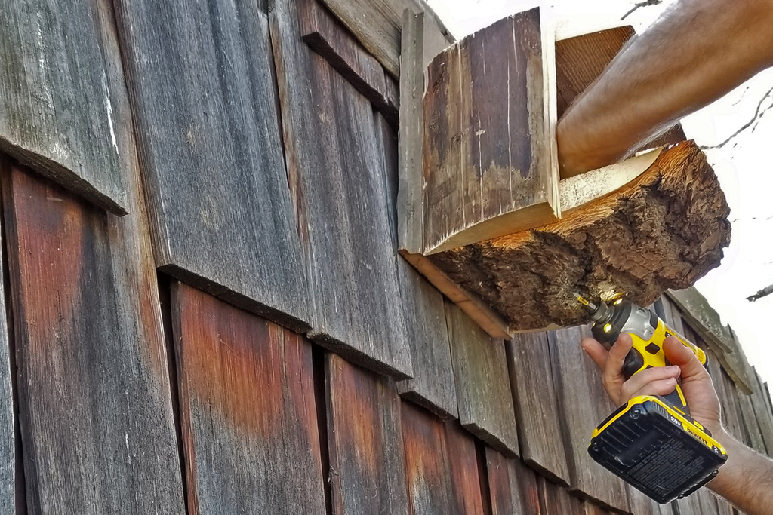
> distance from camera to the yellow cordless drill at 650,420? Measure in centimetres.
Close to 130.4 centimetres.
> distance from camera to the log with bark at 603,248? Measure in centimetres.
Close to 132.0 centimetres.
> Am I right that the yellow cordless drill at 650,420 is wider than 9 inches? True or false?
false
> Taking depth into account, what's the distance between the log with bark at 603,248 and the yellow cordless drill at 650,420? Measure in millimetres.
About 165 millimetres apart.
